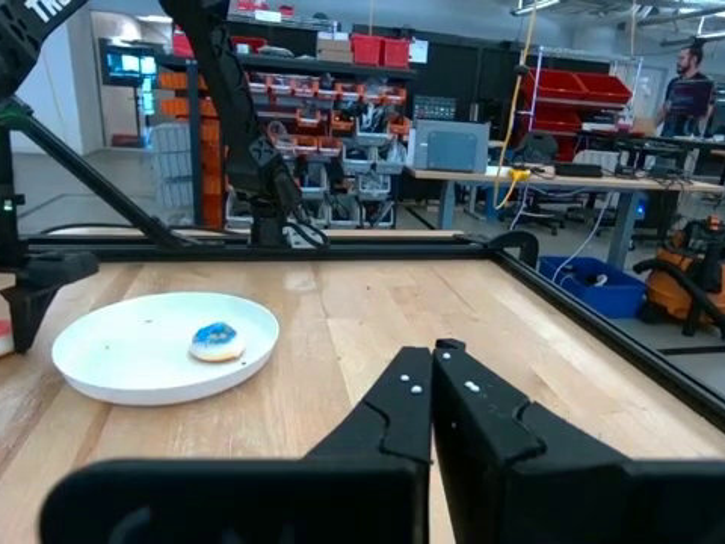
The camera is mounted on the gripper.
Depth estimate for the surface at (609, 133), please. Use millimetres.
3085 mm.
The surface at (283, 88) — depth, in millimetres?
2375 mm.
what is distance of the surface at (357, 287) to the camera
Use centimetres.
65.2 cm.
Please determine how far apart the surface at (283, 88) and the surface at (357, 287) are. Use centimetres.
198.4 cm.
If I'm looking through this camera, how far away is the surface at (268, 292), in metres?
0.622 m.
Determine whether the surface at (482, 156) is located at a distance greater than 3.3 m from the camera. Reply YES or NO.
NO.
